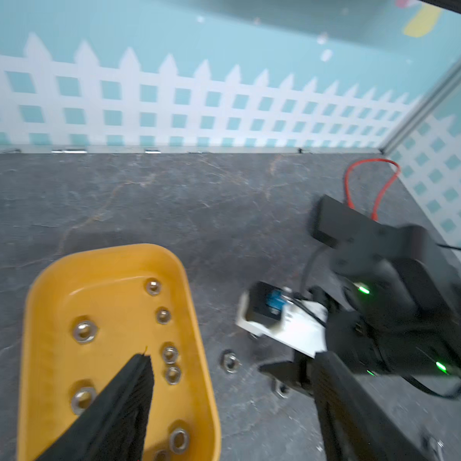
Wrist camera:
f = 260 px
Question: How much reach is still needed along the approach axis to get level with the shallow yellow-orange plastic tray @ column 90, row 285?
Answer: 20.7 cm.

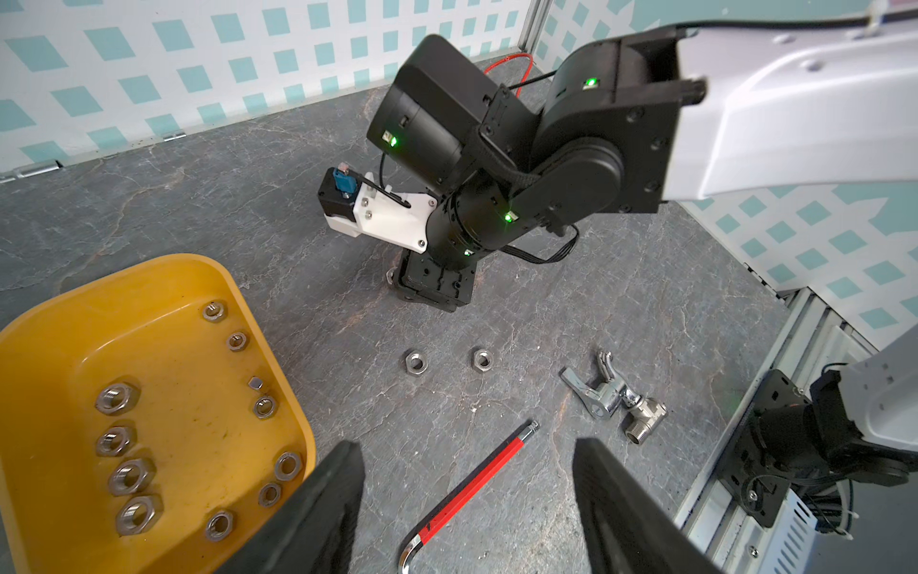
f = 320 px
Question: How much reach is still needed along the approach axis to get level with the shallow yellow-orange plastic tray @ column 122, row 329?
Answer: 19.2 cm.

